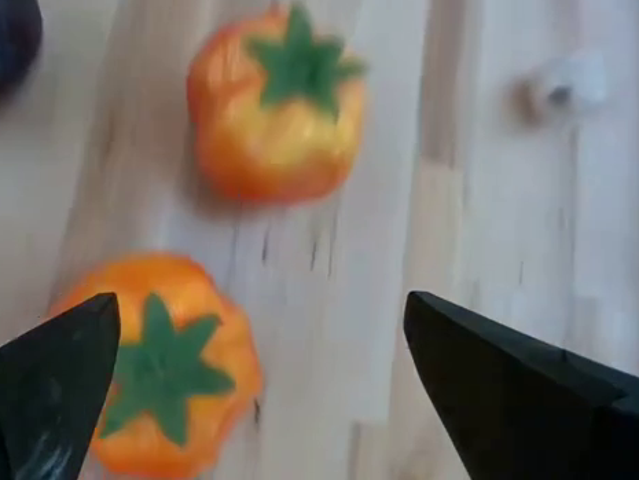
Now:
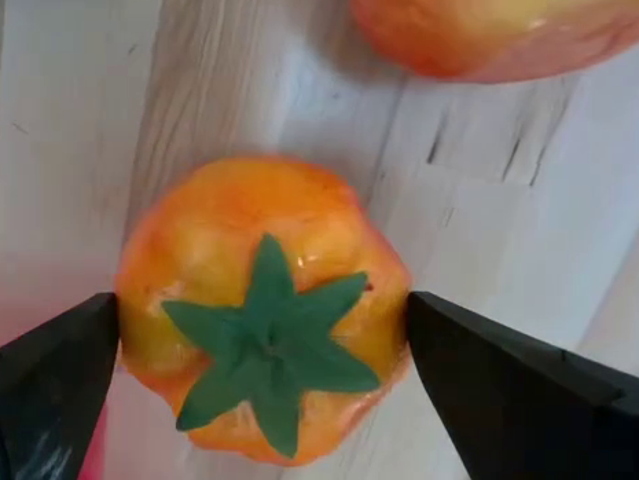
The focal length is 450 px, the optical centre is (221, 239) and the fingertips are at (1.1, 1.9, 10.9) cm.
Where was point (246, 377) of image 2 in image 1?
[145, 391]
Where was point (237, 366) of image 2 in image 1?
[138, 383]
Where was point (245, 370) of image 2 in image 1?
[144, 385]
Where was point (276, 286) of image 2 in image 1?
[162, 325]
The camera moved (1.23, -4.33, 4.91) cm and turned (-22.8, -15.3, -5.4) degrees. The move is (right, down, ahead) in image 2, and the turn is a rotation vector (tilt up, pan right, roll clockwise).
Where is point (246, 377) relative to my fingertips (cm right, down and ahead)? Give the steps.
Match in image 1: (145, 391)
Lens distortion: small
Corrected for the turn = (145, 391) rotated by (22.8, 15.3, 5.4) degrees = (263, 203)
Parallax in y = 203 − 377 = -174 px
Pixels from centre = 203 − 239 = -36 px
Depth = (focal length × move down − pixels from centre × move ahead) / parallax = (450 × (-4.33) − (-36) × 4.91) / (-174) = (-1948.5 − (-176.76)) / (-174) = -1771.74 / (-174) = 10.2 cm
Right of the camera = (x − centre x) × depth / focal length = (246 − 221) × 10.2 / 450 = 0.6 cm
Down from the camera = (y − centre y) × depth / focal length = (377 − 239) × 10.2 / 450 = 3.1 cm
From the fingertips = (right, down, depth) − fingertips = (0.6, 3.1, 10.2) − (1.1, 1.9, 10.9) = (-0.5, 1.2, -0.7) cm
Is that point where the fingertips would close? yes
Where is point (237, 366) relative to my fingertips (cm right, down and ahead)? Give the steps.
Match in image 1: (138, 383)
Lens distortion: small
Corrected for the turn = (138, 383) rotated by (22.8, 15.3, 5.4) degrees = (257, 195)
Parallax in y = 195 − 366 = -171 px
Pixels from centre = 195 − 239 = -44 px
Depth = (focal length × move down − pixels from centre × move ahead) / parallax = (450 × (-4.33) − (-44) × 4.91) / (-171) = (-1948.5 − (-216.04)) / (-171) = -1732.46 / (-171) = 10.1 cm
Right of the camera = (x − centre x) × depth / focal length = (237 − 221) × 10.1 / 450 = 0.4 cm
Down from the camera = (y − centre y) × depth / focal length = (366 − 239) × 10.1 / 450 = 2.9 cm
From the fingertips = (right, down, depth) − fingertips = (0.4, 2.9, 10.1) − (1.1, 1.9, 10.9) = (-0.7, 1.0, -0.8) cm
Is that point where the fingertips would close? yes
